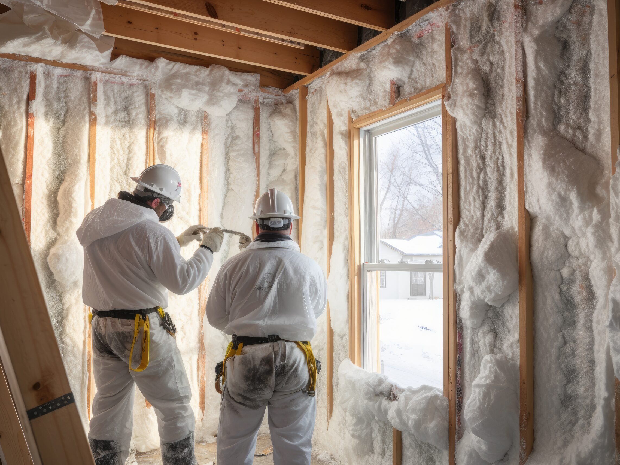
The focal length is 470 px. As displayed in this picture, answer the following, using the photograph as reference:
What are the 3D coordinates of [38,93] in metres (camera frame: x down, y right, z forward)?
(-0.85, -1.66, 2.93)

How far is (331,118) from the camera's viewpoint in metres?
3.01

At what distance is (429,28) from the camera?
229 centimetres

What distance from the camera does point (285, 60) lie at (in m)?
3.16

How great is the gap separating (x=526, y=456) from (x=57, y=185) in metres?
2.91

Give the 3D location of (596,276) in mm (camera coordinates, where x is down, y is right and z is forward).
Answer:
(150, 976, 1580)

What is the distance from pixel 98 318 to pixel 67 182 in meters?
1.02

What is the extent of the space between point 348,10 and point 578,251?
5.25 ft

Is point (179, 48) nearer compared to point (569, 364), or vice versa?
point (569, 364)

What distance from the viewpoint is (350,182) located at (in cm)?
283

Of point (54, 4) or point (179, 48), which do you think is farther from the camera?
point (179, 48)

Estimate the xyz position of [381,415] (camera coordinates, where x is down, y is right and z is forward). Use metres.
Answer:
(0.96, 0.38, 2.46)

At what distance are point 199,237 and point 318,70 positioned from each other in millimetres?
1341

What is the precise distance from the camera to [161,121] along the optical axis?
3.23 meters

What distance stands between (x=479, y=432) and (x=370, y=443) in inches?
35.9

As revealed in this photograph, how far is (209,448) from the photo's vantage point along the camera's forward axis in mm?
3141

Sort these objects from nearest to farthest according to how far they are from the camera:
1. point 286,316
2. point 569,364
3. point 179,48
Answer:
point 569,364 → point 286,316 → point 179,48

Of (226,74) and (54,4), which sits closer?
(54,4)

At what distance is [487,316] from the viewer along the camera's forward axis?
6.47 ft

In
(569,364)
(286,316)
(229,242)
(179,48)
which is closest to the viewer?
(569,364)

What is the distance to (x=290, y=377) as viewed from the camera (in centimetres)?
208

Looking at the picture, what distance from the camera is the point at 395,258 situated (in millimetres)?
2622

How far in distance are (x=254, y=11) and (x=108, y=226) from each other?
4.66 ft
